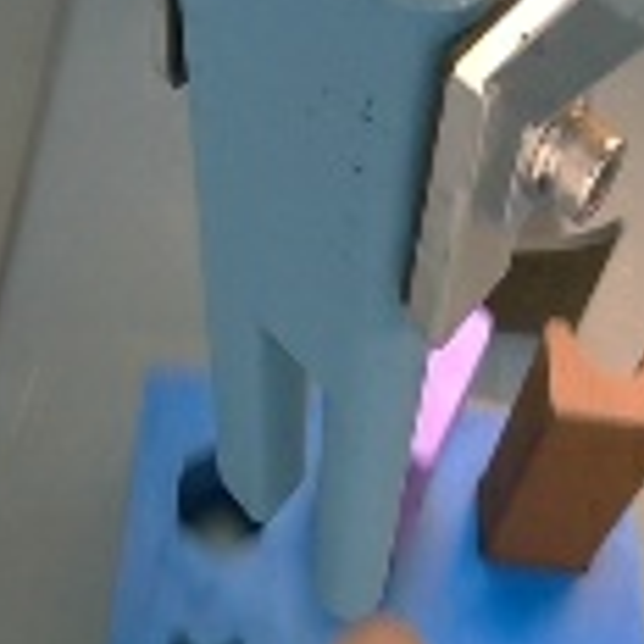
Has the surface at (463, 197) got more than 300 mm of space between it and the camera? Reply YES or NO. NO
nearer the camera? the surface at (136, 291) or the surface at (485, 163) surface at (485, 163)
Which one is less deep in the scene, the surface at (452, 580) or the surface at (341, 358)? surface at (341, 358)
